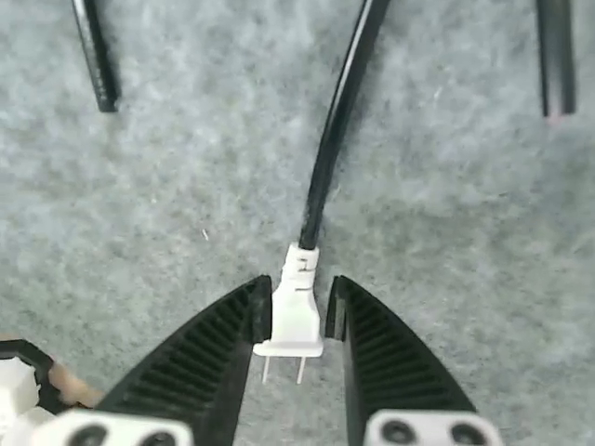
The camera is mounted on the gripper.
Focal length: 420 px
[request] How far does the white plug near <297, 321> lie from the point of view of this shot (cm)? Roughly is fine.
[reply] 14 cm
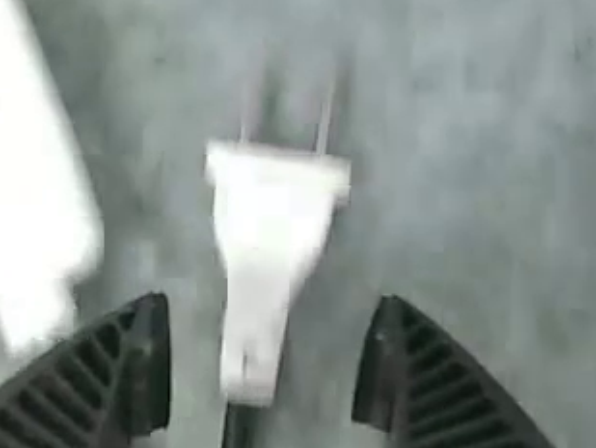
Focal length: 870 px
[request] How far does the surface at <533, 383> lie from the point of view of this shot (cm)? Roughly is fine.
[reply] 18 cm
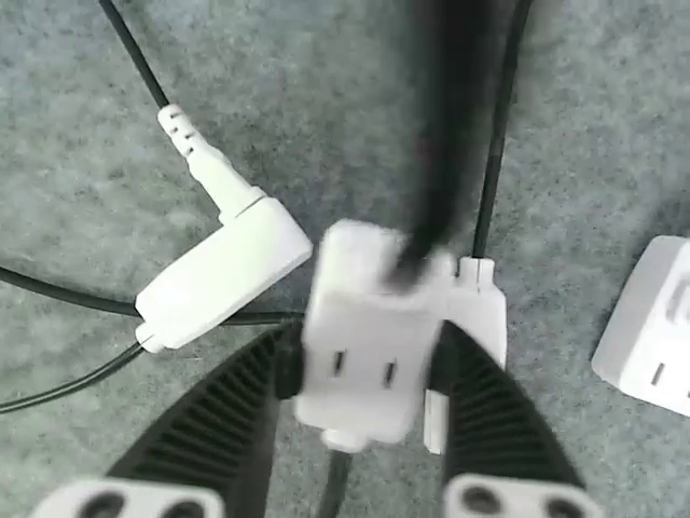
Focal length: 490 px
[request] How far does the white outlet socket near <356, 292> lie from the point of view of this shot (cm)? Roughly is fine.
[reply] 12 cm
